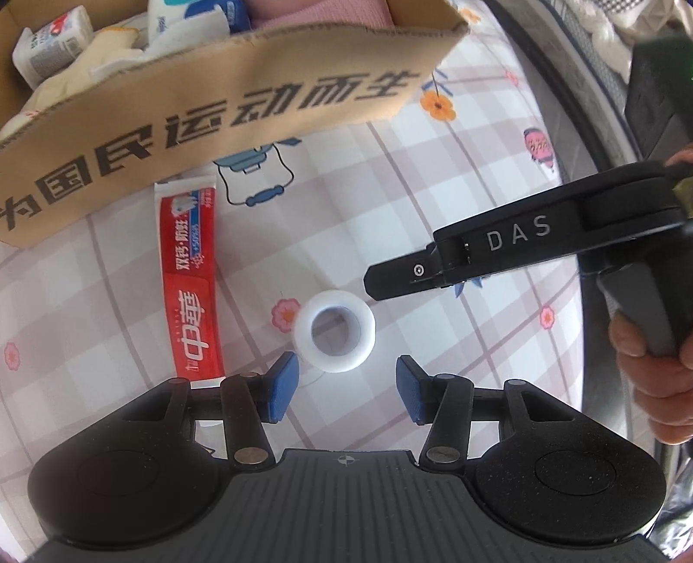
Give the 3D distance separating point [367, 35] and point [468, 411]. Roughly is fine. Answer: ~6 inches
What's the z-distance of the red toothpaste tube from the camera? Roughly is fine. Answer: ~7 inches
Give the pixel coordinates of a cardboard box. Answer: [217, 113]
Guess how far the white tape roll is from the lens. Roughly is fine. Answer: ~8 inches
What's the z-distance of point [272, 132] from the camera? Roughly is fine. Answer: ~8 inches
